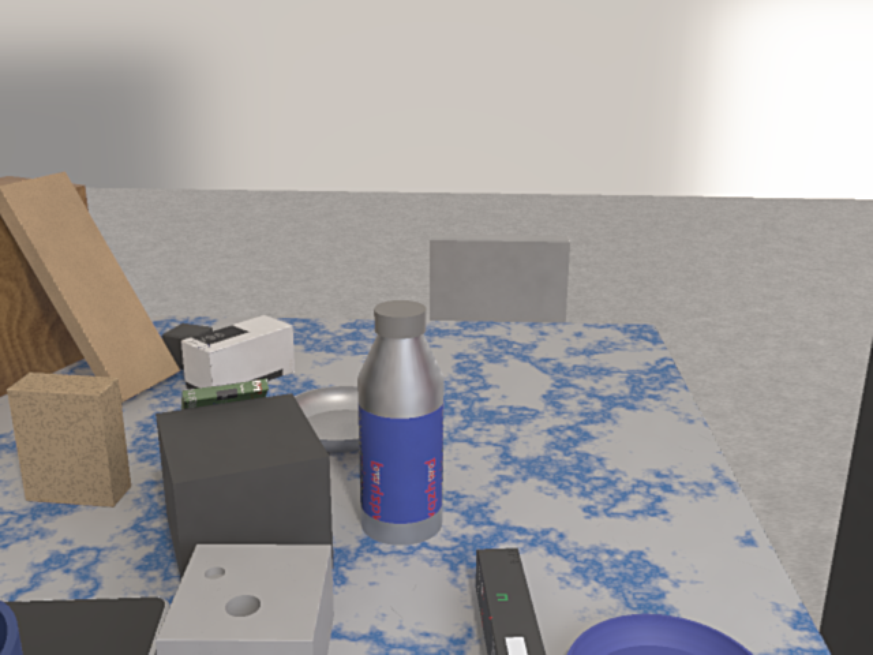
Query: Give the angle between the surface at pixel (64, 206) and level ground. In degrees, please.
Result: 58
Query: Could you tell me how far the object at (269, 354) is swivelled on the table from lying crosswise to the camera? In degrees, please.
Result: 48
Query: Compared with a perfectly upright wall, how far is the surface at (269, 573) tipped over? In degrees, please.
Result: 90
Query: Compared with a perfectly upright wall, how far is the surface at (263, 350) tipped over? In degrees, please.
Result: 0
